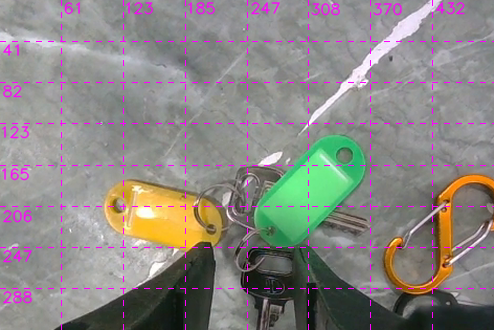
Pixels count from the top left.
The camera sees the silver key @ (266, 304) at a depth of 16.2 centimeters.
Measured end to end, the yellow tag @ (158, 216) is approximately 5.0 centimeters.
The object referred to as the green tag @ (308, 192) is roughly 4.9 centimeters long.
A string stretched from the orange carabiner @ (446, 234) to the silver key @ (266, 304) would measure 7.2 centimeters.
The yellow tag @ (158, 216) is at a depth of 16.1 centimeters.
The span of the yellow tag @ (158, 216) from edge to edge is 2.2 centimeters.
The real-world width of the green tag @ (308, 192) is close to 2.2 centimeters.
